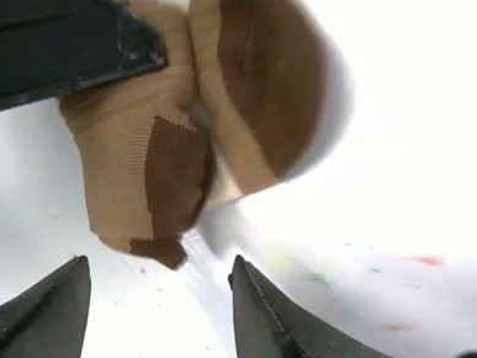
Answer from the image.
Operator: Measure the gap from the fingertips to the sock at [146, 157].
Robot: 3.9 centimetres
